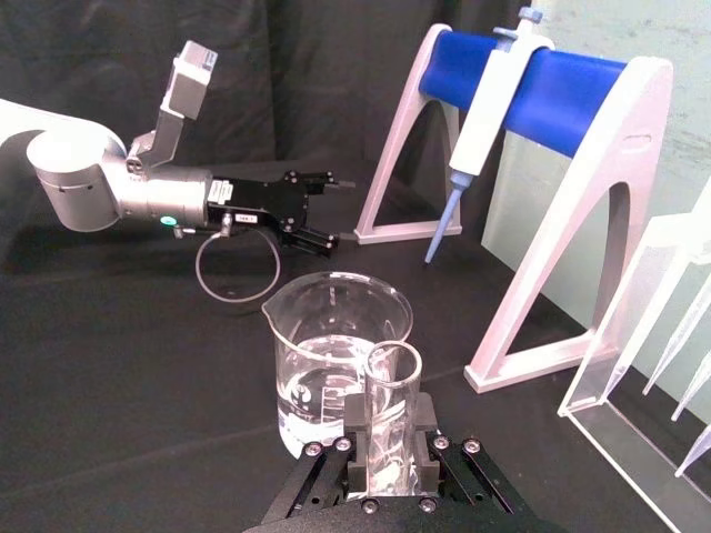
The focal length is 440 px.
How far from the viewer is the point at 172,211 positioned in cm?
41.1

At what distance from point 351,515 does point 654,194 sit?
76.0 cm

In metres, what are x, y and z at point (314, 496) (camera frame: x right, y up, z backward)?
(-0.011, -0.062, -0.117)

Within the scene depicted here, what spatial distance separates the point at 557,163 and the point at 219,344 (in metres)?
0.701

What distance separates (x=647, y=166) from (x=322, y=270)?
349 mm

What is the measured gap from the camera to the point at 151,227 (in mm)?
596

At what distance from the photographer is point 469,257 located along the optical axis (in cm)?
60.2

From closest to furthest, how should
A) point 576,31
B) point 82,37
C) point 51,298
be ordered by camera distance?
point 51,298, point 82,37, point 576,31

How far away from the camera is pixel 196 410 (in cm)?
35.5

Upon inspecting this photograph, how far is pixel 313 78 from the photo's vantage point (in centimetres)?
80.9

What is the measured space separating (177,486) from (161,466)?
21 mm

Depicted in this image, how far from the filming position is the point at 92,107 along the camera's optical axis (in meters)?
0.712

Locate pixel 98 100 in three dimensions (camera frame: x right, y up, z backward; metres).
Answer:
(-0.419, 0.273, -0.709)

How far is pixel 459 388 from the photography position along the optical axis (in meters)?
0.399

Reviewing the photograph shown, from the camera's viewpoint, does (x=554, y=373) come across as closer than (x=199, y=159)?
Yes

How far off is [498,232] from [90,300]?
2.710ft

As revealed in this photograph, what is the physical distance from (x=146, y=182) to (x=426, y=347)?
31.1 cm

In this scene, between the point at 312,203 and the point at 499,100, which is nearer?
the point at 499,100

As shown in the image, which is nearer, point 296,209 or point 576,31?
point 296,209

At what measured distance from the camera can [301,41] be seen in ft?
2.520

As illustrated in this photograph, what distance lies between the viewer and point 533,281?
0.343 metres

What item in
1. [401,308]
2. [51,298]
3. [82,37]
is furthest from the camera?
[82,37]

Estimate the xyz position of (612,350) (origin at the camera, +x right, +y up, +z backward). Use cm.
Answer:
(19.8, -6.4, -33.3)
